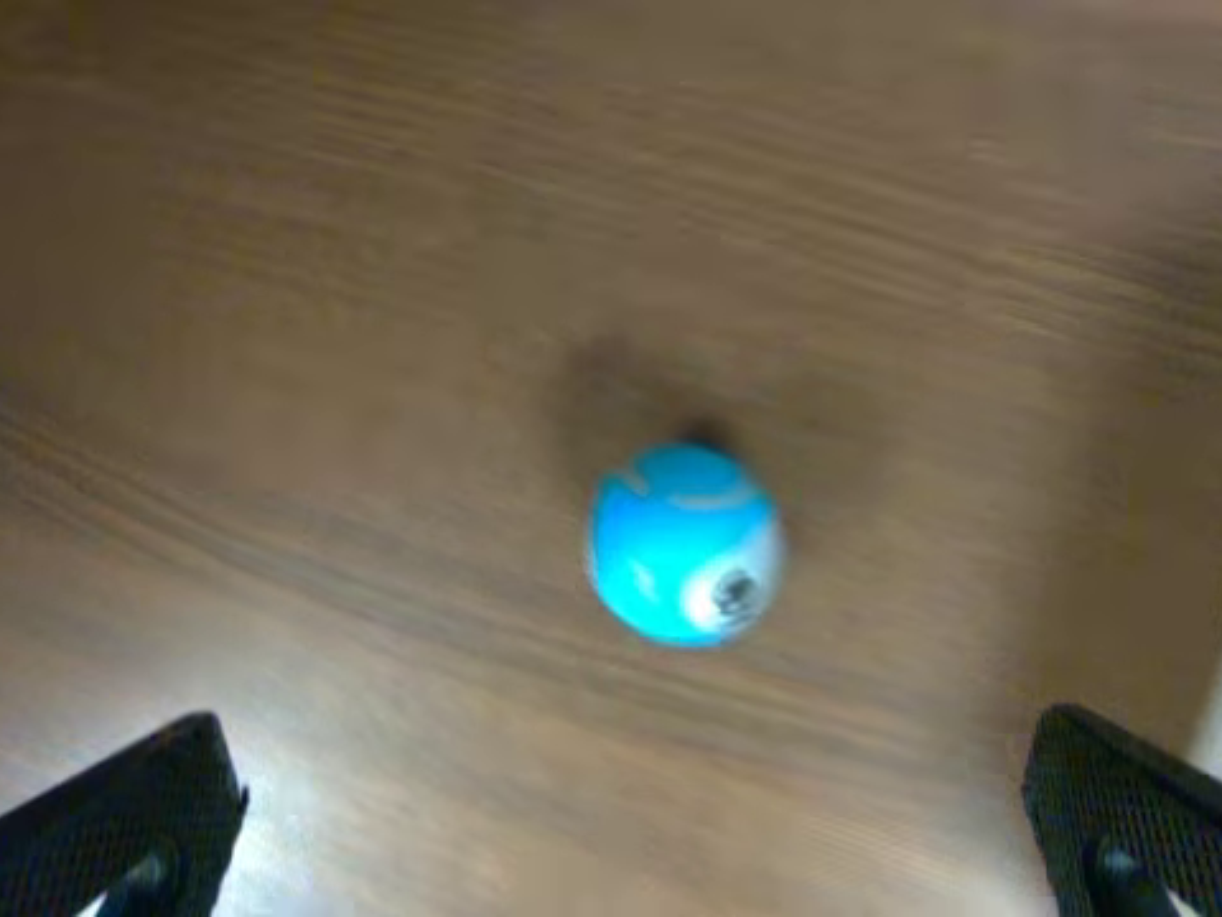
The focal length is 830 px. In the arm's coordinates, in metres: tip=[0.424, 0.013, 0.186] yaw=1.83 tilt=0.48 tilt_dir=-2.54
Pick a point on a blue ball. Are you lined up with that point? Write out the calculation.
Blue ball: pixel (686, 541)
Where the gripper would land: (724, 578)
Offset right in the picture ≈ -0.011 m
Offset up in the picture ≈ 0.010 m
Picture right, in the arm's axes = (cos(yaw), sin(yaw)) = (cos(1.83), sin(1.83)) = (-0.256, 0.967)
Picture up, in the arm's axes = (-sin(yaw), cos(yaw)) = (-0.967, -0.256)
Move = offset right × picture right + offset up × picture up = -0.011 × (-0.256, 0.967) + 0.010 × (-0.967, -0.256) = (-0.007, -0.013) m
Goal = tip + move = (0.424, 0.013) + (-0.007, -0.013) = (0.417, 0.000) m
Distance to move = √((-0.007)² + (-0.013)²) = 0.015 m
Lined up (within 0.02 m)? 0.015 < 0.02, so yes
